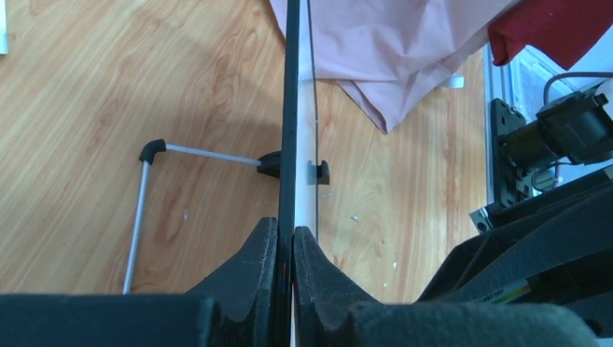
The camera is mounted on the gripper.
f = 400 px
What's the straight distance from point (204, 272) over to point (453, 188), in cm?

My estimate is 33.7 centimeters.

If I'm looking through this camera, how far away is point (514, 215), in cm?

Somewhere near 22.6 centimeters.

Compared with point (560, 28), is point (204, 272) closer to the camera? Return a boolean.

true

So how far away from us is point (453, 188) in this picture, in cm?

Its depth is about 51.3 centimeters.

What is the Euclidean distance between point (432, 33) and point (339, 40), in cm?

Around 10.5 centimeters, point to point.

